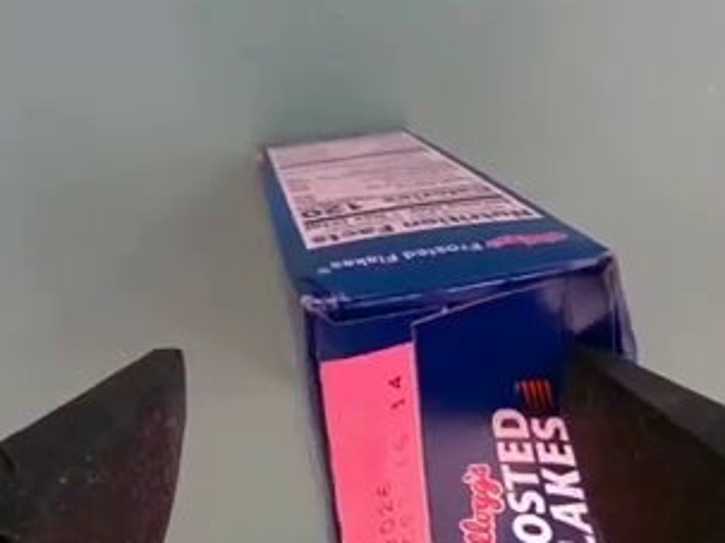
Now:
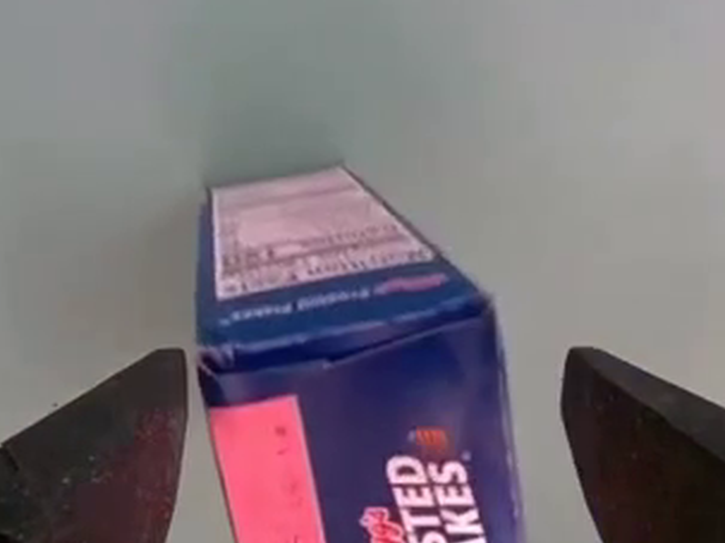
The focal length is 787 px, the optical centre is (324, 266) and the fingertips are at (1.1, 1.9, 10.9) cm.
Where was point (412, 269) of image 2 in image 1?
[521, 225]
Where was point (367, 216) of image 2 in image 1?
[450, 175]
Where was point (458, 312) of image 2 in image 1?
[582, 267]
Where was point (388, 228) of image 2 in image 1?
[479, 187]
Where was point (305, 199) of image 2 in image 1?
[374, 159]
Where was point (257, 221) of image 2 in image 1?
[327, 178]
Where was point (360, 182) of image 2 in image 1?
[430, 145]
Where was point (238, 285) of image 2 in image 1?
[326, 236]
